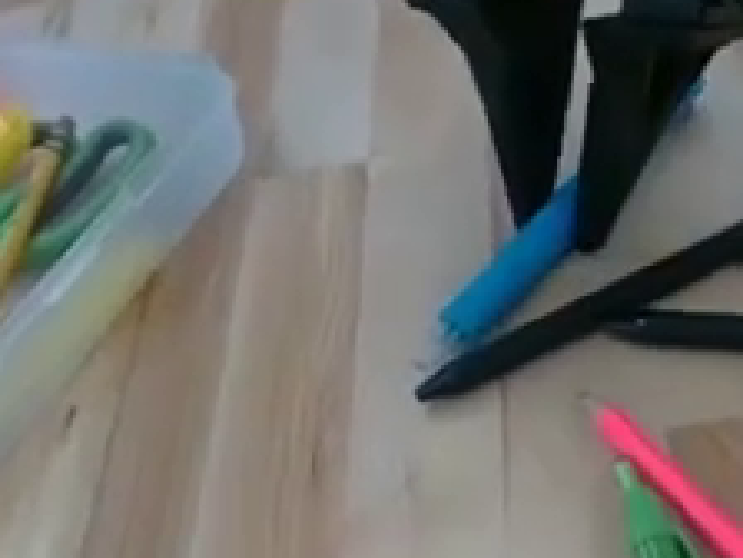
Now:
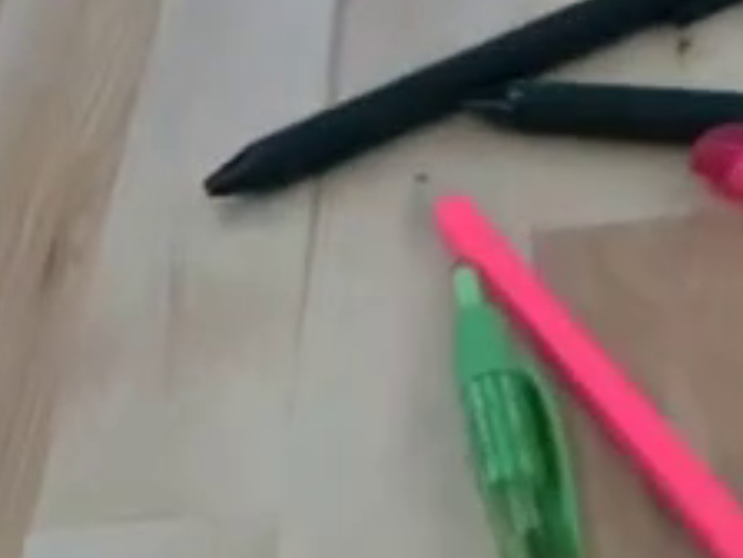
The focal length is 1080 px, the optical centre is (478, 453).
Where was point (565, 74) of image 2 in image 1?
[672, 302]
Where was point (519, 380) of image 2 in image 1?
[671, 539]
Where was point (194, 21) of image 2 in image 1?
[389, 274]
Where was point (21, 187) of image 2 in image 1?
[282, 410]
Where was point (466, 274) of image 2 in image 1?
[623, 464]
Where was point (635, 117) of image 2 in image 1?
[731, 341]
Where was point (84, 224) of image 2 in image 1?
[334, 436]
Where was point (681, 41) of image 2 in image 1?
out of view
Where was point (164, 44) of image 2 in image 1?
[369, 294]
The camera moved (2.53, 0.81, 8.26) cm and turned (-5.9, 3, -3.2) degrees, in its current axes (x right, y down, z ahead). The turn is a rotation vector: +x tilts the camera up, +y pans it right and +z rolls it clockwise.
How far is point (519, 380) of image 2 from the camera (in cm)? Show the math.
In image 1: (671, 539)
Lens distortion: small
Corrected for the turn = (671, 539) rotated by (5.9, -3, 3.2) degrees = (611, 436)
Disparity in x = 611 − 519 = 92 px
Pixels from centre = 611 − 478 = 133 px
Depth = (focal length × move right − pixels from centre × move ahead) ÷ disparity = (1080 × 2.53 − 133 × 8.26) ÷ 92 = (2732.4 − 1098.58) ÷ 92 = 1633.82 ÷ 92 = 17.8 cm
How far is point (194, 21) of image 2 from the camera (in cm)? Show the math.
In image 1: (389, 274)
Lens distortion: small
Corrected for the turn = (389, 274) rotated by (5.9, -3, 3.2) degrees = (343, 150)
Disparity in x = 343 − 194 = 149 px
Pixels from centre = 343 − 478 = -135 px
Depth = (focal length × move right − pixels from centre × move ahead) ÷ disparity = (1080 × 2.53 − (-135) × 8.26) ÷ 149 = (2732.4 − (-1115.1)) ÷ 149 = 3847.5 ÷ 149 = 25.8 cm
